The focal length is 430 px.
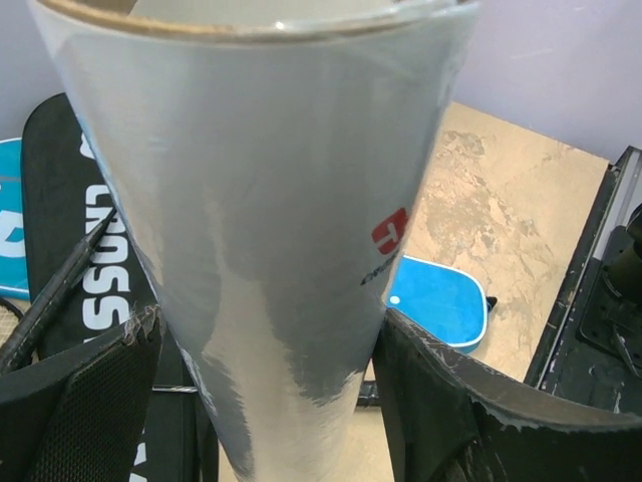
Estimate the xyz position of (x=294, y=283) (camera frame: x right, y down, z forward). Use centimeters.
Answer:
(-0.5, 0.8, 8.4)

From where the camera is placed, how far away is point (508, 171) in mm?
642

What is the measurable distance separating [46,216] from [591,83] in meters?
0.774

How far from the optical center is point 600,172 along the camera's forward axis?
0.657 m

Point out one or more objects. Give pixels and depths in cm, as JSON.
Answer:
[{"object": "white tube", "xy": [258, 201], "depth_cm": 6.7}]

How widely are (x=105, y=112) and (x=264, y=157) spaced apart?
2.4cm

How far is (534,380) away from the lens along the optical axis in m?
0.434

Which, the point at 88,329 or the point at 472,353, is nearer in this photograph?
the point at 88,329

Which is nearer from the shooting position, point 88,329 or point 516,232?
point 88,329

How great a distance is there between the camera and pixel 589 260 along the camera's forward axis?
0.538m

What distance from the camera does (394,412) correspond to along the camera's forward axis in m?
0.128

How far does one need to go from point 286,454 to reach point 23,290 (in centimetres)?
41.2

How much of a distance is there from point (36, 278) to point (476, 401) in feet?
1.619

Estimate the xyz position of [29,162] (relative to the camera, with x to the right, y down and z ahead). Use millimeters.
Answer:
(-378, -102, 536)

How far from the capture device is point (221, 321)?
0.094 meters

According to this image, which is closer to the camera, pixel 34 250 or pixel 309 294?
pixel 309 294

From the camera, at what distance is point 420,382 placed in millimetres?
106

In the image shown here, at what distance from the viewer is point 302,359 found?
10.8cm
